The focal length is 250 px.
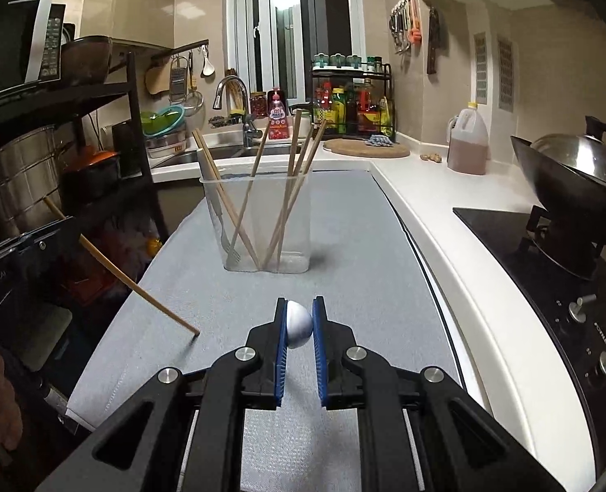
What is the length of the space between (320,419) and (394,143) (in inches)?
43.74

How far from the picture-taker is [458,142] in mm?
658

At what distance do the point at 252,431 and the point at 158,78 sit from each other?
1.642 m

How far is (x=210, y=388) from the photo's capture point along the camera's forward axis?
6.0 centimetres

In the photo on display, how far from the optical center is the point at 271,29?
40.39 inches

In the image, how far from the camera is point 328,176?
0.753 metres

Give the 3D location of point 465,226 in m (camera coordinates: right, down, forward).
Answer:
(0.290, -0.035, 0.383)

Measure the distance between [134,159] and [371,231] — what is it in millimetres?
972

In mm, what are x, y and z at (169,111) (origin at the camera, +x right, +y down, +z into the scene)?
(-670, -676, 1005)

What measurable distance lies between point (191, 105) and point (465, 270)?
1.476 metres

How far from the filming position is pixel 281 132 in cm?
120.3

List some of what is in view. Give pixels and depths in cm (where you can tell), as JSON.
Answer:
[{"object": "white spoon", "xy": [299, 324], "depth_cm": 11.3}, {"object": "clear container", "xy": [259, 222]}]

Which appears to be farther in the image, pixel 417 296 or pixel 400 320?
pixel 417 296

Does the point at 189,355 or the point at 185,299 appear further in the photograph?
the point at 185,299

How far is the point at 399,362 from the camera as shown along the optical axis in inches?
9.47

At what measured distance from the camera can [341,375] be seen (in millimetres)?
72

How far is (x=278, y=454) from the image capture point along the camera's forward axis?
0.538 feet

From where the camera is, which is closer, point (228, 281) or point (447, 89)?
point (228, 281)
